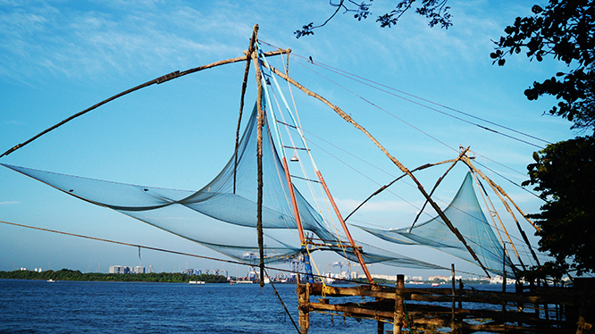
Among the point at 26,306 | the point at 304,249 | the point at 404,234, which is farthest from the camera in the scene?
the point at 26,306

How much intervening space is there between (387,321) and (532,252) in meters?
4.51

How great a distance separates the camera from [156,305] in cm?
4004

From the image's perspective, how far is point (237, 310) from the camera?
3710 cm

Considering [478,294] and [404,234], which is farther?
[404,234]

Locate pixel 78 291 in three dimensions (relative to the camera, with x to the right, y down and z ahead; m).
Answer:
(-34.59, 19.66, 68.60)

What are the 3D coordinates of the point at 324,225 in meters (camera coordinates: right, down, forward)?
(0.57, 1.25, 9.48)

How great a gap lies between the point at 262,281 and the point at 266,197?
2823 millimetres

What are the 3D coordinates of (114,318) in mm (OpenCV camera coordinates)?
(-11337, 9396, 27053)

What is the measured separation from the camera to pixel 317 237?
9.06m

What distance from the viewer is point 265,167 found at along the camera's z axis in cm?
911

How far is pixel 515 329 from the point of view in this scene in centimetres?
764

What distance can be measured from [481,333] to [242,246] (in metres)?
17.5

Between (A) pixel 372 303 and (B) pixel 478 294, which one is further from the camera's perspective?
(A) pixel 372 303

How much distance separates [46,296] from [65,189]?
5119cm

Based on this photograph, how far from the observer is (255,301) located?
5563 cm

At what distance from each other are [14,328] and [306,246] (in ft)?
63.7

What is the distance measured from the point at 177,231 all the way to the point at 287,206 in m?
2.26

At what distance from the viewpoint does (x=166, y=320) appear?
2653 centimetres

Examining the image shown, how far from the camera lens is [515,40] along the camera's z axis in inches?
224

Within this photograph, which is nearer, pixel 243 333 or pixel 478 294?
pixel 478 294

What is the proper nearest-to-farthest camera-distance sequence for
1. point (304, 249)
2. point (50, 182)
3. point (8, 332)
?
1. point (50, 182)
2. point (304, 249)
3. point (8, 332)

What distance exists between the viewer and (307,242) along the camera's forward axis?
8.35 metres
